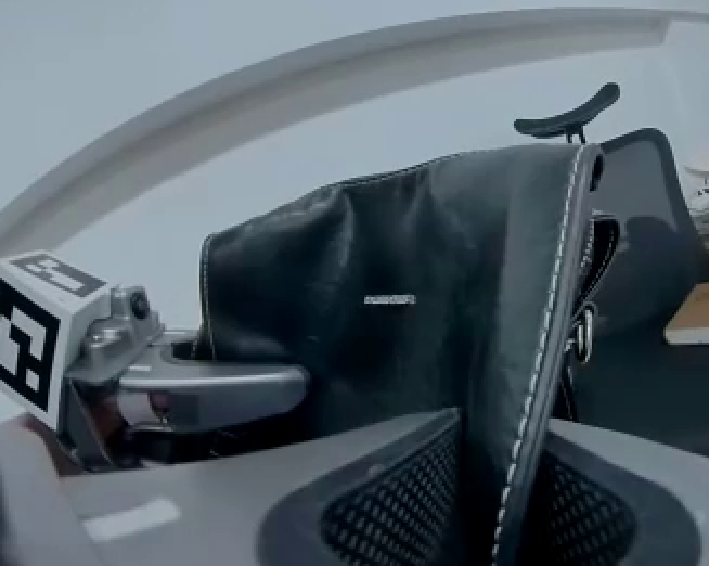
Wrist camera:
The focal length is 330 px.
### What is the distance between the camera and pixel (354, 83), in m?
about 0.976 m

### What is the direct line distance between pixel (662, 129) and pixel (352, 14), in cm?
about 153.4 cm

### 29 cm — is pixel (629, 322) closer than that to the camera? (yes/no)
no

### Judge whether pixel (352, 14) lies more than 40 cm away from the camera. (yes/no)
yes

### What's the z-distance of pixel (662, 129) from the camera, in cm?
about 102.6 cm

